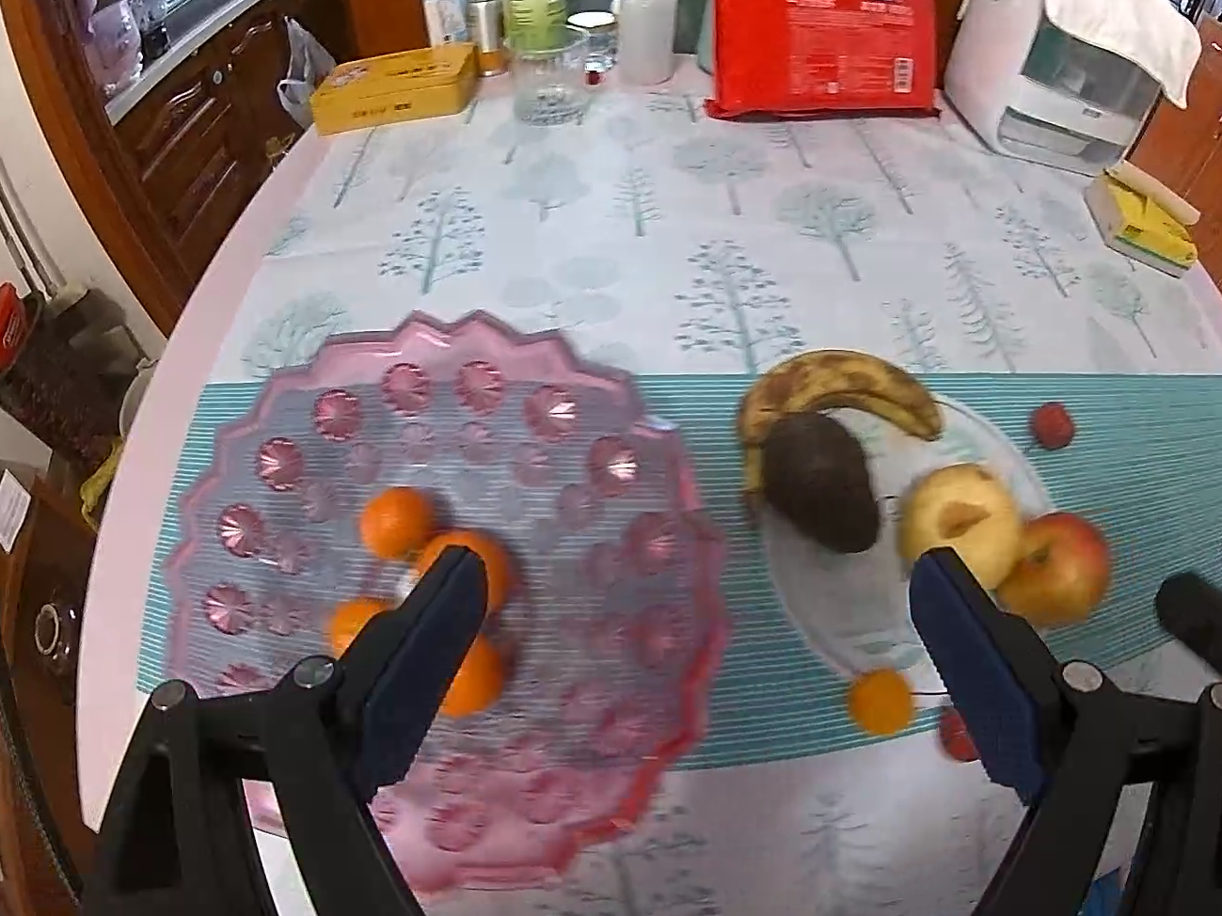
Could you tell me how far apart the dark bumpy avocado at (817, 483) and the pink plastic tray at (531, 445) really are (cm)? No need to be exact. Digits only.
15

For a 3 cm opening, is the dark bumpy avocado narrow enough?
no

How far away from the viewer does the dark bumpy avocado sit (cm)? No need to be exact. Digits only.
28

